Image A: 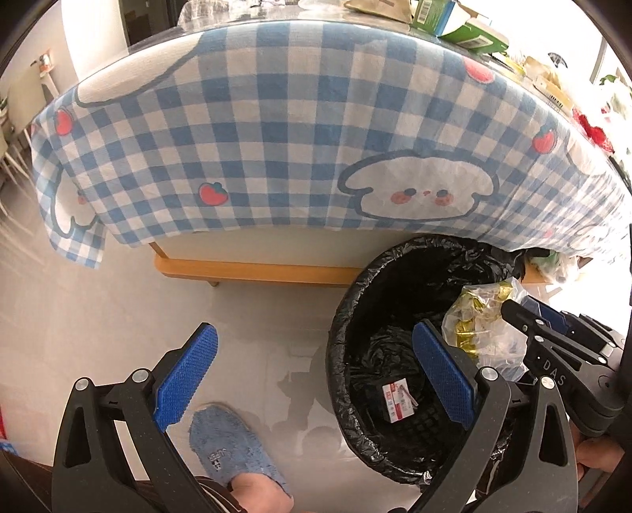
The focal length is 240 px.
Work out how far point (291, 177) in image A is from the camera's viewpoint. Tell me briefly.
Its depth is about 15.5 cm.
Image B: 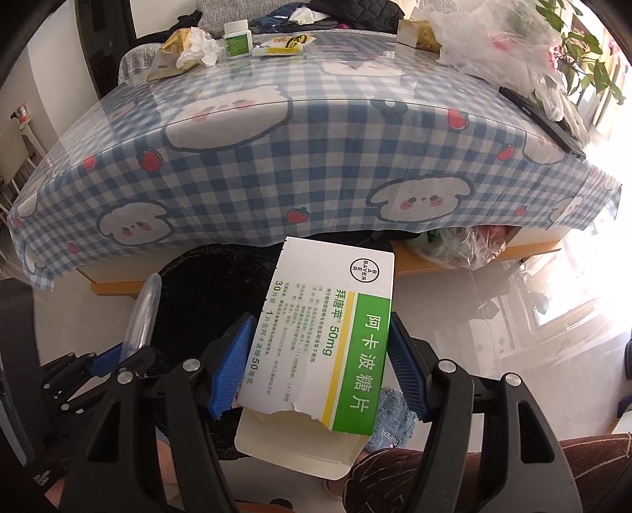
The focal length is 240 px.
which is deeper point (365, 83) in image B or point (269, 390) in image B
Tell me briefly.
The more distant is point (365, 83) in image B.
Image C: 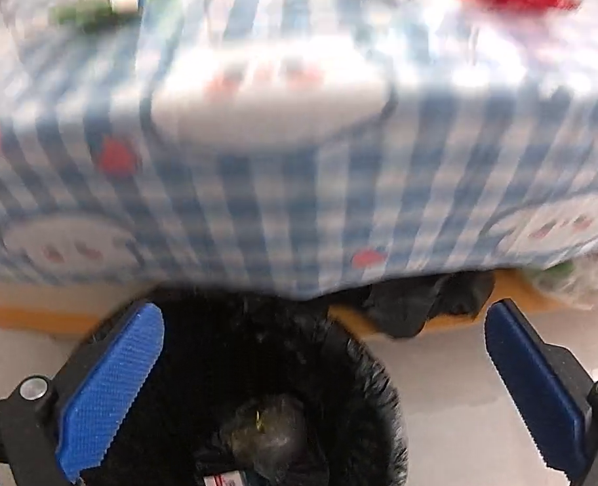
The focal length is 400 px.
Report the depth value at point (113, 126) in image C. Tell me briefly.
Depth: 16.1 cm.
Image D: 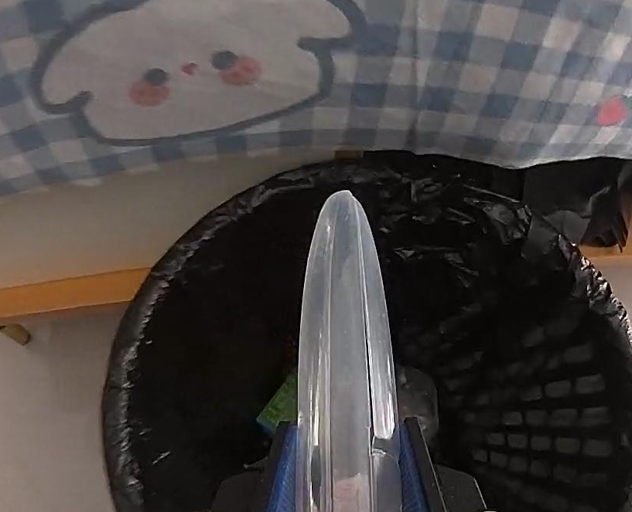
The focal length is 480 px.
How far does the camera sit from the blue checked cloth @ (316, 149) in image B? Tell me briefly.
Roughly 18.5 cm.
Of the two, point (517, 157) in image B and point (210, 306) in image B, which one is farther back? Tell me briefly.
My answer is point (210, 306) in image B.
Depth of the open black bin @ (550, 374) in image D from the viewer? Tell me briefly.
Roughly 27.3 cm.
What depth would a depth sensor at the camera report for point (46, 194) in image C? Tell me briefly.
I'd estimate 19.7 cm.
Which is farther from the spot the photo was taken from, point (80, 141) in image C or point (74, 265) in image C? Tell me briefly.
Point (74, 265) in image C sits farther back.
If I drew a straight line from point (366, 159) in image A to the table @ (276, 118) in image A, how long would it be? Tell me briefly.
About 6.0 cm apart.
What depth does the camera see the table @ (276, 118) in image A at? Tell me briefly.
It's roughly 11.5 cm from the lens.
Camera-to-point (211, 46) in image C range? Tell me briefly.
That's 17.7 cm.
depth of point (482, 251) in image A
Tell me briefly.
It's 25.4 cm away.
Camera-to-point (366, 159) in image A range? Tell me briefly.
I'd say 14.0 cm.
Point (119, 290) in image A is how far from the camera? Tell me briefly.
Close to 48.1 cm.
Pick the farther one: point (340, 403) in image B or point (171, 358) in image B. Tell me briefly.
Point (171, 358) in image B is deeper.
